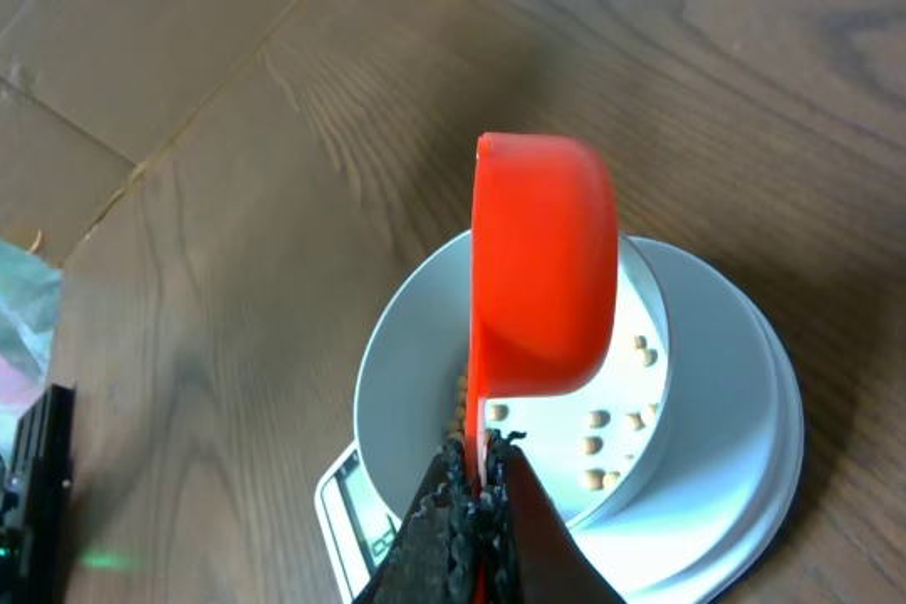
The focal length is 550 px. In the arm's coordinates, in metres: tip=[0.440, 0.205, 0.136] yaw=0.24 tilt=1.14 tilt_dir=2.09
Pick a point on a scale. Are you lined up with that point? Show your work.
Scale: pixel (671, 547)
Spot straight below the gripper: (638, 588)
Gap right in the picture ≈ 0.013 m
Gap up in the picture ≈ 0.010 m
Picture right, in the arm's axes = (cos(yaw), sin(yaw)) = (cos(0.24), sin(0.24)) = (0.971, 0.238)
Picture up, in the arm's axes = (-sin(yaw), cos(yaw)) = (-0.238, 0.971)
Move = gap right × picture right + gap up × picture up = 0.013 × (0.971, 0.238) + 0.010 × (-0.238, 0.971) = (0.010, 0.013) m
Goal = tip + move = (0.440, 0.205) + (0.010, 0.013) = (0.450, 0.218) m
Length of the move = √(0.010² + 0.013²) = 0.016 m
Lined up (within 0.02 m)? 0.016 < 0.02, so yes
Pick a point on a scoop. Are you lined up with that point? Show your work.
Scoop: pixel (544, 215)
Spot straight below the gripper: (638, 588)
Gap right in the picture ≈ 0.024 m (as if seen from straight overhead; perspective puts the point's pixel left of the landing spot)
Gap up in the picture ≈ 0.050 m
Picture right, in the arm's axes = (cos(yaw), sin(yaw)) = (cos(0.24), sin(0.24)) = (0.971, 0.238)
Picture up, in the arm's axes = (-sin(yaw), cos(yaw)) = (-0.238, 0.971)
Move = gap right × picture right + gap up × picture up = 0.024 × (0.971, 0.238) + 0.050 × (-0.238, 0.971) = (0.011, 0.054) m
Goal = tip + move = (0.440, 0.205) + (0.011, 0.054) = (0.451, 0.259) m
Length of the move = √(0.011² + 0.054²) = 0.055 m
Lined up (within 0.02 m)? 0.055 ≥ 0.02, so no
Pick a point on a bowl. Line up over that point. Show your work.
Bowl: pixel (418, 346)
Spot straight below the gripper: (638, 588)
Gap right in the picture ≈ -0.067 m
Gap up in the picture ≈ 0.092 m
Picture right, in the arm's axes = (cos(yaw), sin(yaw)) = (cos(0.24), sin(0.24)) = (0.971, 0.238)
Picture up, in the arm's axes = (-sin(yaw), cos(yaw)) = (-0.238, 0.971)
Move = gap right × picture right + gap up × picture up = -0.067 × (0.971, 0.238) + 0.092 × (-0.238, 0.971) = (-0.087, 0.073) m
Goal = tip + move = (0.440, 0.205) + (-0.087, 0.073) = (0.353, 0.278) m
Length of the move = √((-0.087)² + 0.073²) = 0.114 m
Lined up already (within 0.02 m)? 0.114 ≥ 0.02, so no
